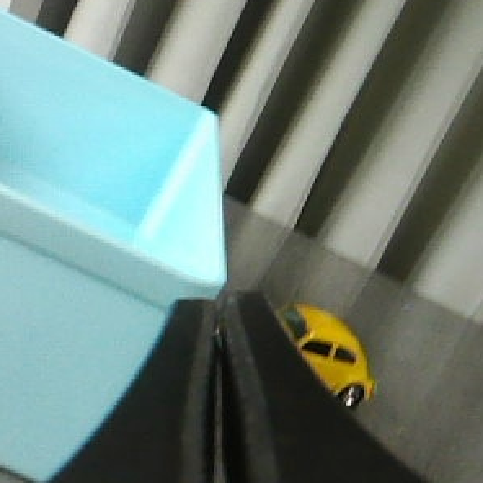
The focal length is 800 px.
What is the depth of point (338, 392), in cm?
48.0
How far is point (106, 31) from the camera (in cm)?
78.5
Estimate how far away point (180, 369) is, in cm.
9.2
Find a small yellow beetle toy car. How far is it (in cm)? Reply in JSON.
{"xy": [320, 335], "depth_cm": 47.7}
